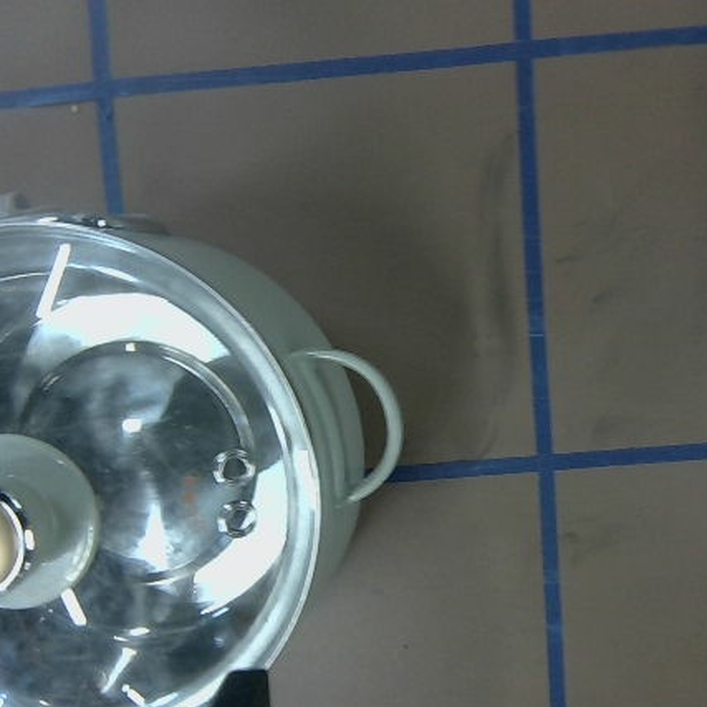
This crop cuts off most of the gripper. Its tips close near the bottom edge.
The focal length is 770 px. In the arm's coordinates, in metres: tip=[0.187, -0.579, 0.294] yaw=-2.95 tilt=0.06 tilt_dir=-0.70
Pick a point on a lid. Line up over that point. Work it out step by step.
Lid: at (158, 416)
Where the gripper would land: (482, 471)
Gap right in the picture ≈ -0.165 m
Gap up in the picture ≈ 0.040 m
Picture right, in the arm's axes = (cos(yaw), sin(yaw)) = (cos(-2.95), sin(-2.95)) = (-0.982, -0.190)
Picture up, in the arm's axes = (-sin(yaw), cos(yaw)) = (0.190, -0.982)
Move = gap right × picture right + gap up × picture up = -0.165 × (-0.982, -0.190) + 0.040 × (0.190, -0.982) = (0.170, -0.008) m
Goal = tip + move = (0.187, -0.579) + (0.170, -0.008) = (0.357, -0.587) m
Length of the move = √(0.170² + (-0.008)²) = 0.170 m
Already lined up (within 0.02 m)? 0.170 ≥ 0.02, so no
